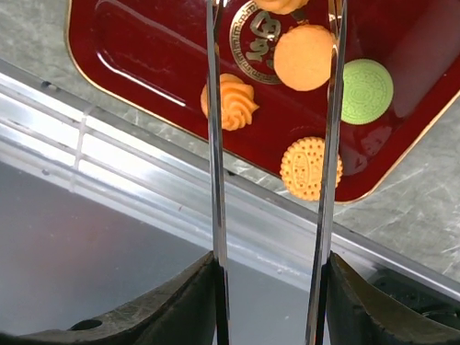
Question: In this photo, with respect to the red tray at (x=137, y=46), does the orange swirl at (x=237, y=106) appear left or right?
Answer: Right.

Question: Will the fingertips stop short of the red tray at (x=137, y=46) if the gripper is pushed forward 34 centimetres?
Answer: No.

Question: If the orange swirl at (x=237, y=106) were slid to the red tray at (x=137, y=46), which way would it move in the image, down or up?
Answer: Up.

